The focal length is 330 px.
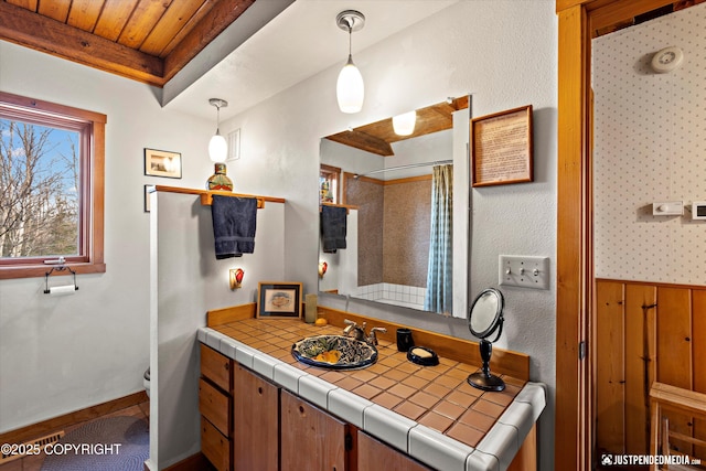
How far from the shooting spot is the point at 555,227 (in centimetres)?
116

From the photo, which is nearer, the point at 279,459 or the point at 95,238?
the point at 279,459

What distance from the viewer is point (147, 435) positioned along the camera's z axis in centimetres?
213

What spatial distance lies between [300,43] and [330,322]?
4.99ft

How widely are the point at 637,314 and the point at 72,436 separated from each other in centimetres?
361

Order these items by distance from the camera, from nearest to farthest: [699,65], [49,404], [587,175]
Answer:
1. [587,175]
2. [699,65]
3. [49,404]

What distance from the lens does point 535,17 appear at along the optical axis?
1.21 m

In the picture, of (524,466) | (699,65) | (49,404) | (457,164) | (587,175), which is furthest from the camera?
(49,404)

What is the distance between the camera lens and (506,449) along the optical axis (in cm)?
83

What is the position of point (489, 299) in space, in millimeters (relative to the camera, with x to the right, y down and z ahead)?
(489, 230, 1175)

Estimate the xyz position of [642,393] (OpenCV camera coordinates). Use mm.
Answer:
(1737, 946, 1963)

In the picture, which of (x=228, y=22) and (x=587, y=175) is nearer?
(x=587, y=175)

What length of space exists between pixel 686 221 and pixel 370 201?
70.1 inches

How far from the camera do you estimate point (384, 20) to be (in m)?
1.52

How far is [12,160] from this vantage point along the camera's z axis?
2.11m

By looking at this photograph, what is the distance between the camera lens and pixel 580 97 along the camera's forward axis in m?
1.10

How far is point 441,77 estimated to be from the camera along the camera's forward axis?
146 centimetres

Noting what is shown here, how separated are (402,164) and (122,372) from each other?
252 cm

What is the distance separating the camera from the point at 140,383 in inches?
99.0

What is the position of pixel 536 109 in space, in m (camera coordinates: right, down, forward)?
(0.67, -0.46, 1.20)

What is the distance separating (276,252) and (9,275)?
5.26 ft

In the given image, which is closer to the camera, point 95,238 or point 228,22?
point 228,22

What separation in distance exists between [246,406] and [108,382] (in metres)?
1.60
